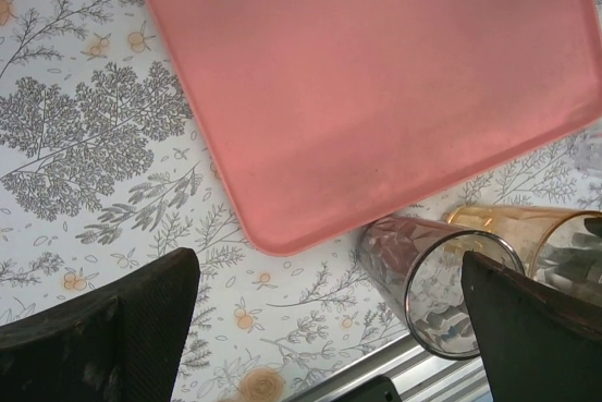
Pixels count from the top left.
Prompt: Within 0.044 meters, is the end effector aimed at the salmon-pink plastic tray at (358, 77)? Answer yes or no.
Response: No.

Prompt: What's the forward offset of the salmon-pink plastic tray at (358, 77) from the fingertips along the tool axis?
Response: About 0.237 meters.

